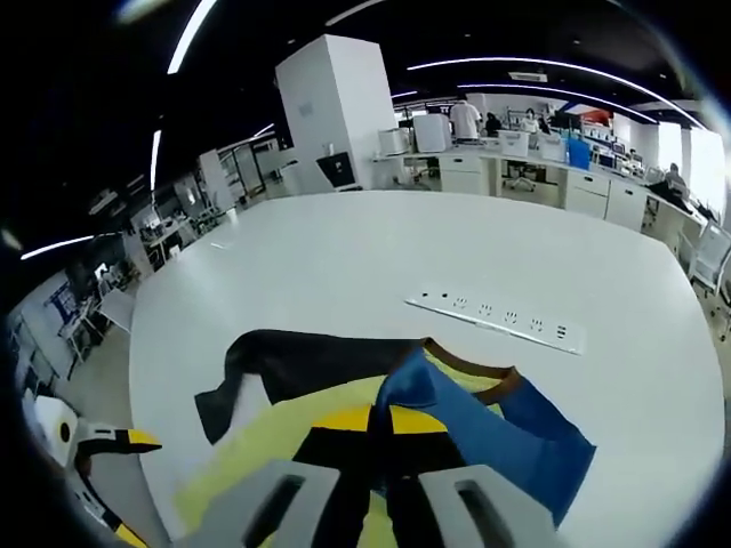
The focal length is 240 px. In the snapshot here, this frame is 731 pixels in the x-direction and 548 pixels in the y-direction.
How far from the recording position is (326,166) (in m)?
2.14

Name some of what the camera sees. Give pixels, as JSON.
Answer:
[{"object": "blue fabric sleeve", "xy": [503, 440]}]

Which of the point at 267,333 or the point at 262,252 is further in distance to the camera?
the point at 262,252

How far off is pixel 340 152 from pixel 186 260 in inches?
75.76

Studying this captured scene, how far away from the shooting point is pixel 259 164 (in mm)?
5053

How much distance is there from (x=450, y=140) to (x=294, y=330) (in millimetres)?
2289

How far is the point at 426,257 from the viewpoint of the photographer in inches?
19.49

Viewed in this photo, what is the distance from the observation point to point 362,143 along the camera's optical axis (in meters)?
2.20

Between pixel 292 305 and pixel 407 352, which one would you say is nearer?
pixel 407 352

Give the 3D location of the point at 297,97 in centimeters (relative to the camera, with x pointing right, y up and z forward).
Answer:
(-91.6, 225.4, 197.5)

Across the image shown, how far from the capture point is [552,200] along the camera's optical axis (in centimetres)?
244.3

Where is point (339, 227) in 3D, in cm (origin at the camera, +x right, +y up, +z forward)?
(-11.6, 20.4, 72.8)

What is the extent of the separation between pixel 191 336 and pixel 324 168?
218.3 centimetres

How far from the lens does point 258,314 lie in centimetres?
45.0

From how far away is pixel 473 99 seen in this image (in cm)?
401.2

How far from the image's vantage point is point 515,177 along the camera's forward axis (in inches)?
124.88

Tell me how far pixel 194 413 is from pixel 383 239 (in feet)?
1.86

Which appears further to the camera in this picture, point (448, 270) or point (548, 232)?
point (548, 232)
